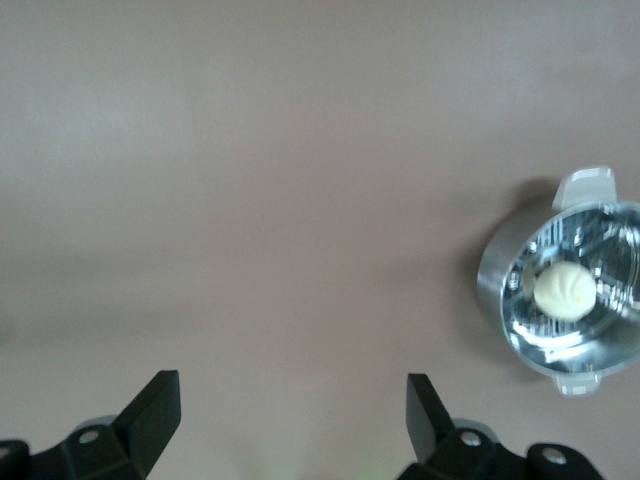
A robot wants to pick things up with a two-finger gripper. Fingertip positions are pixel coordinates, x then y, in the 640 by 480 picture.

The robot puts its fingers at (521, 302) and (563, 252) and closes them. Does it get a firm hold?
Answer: No

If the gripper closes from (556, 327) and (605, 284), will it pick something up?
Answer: No

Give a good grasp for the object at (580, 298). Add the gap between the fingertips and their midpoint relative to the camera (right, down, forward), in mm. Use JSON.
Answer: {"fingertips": [[542, 315], [582, 263]], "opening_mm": 90, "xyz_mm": [339, 68, 543]}

